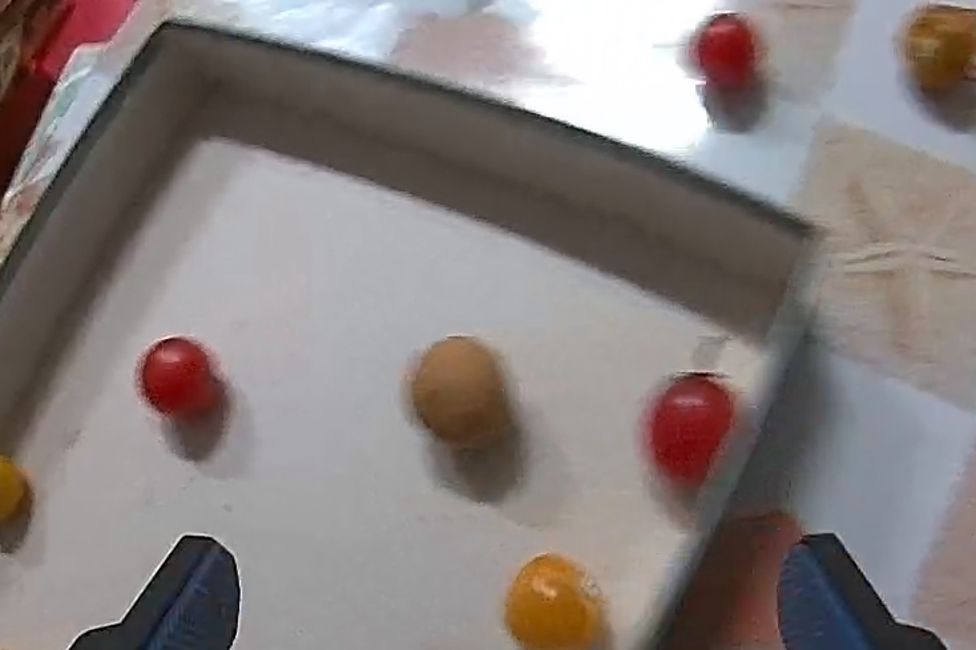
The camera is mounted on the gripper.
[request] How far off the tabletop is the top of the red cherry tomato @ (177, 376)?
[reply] It reaches 2.5 cm.
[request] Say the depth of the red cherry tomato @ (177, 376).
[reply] 20.2 cm from the camera.
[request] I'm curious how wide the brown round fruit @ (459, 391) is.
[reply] Maybe 2.1 cm.
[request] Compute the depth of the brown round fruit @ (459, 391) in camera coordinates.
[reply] About 17.9 cm.
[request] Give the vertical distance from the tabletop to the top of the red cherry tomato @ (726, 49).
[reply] Its top is 1.8 cm up.
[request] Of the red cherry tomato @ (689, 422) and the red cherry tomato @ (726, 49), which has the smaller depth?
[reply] Pretty sure it's the red cherry tomato @ (689, 422).
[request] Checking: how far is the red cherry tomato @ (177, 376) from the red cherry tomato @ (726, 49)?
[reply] I get 16.7 cm.
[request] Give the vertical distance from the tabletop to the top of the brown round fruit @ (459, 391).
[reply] Its top is 2.7 cm up.
